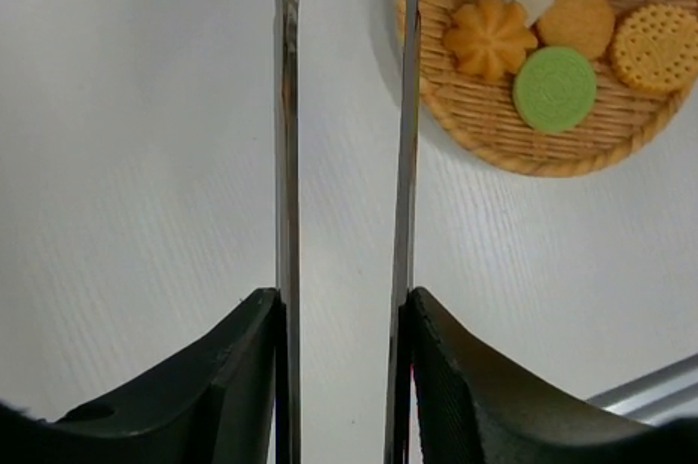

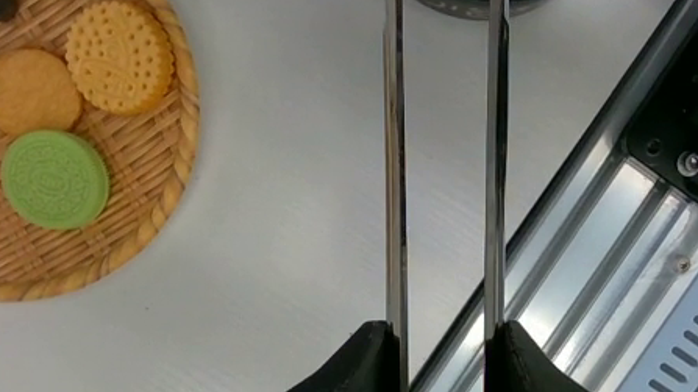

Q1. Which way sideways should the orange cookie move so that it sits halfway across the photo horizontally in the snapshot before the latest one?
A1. left

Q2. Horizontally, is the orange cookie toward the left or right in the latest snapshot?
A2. left

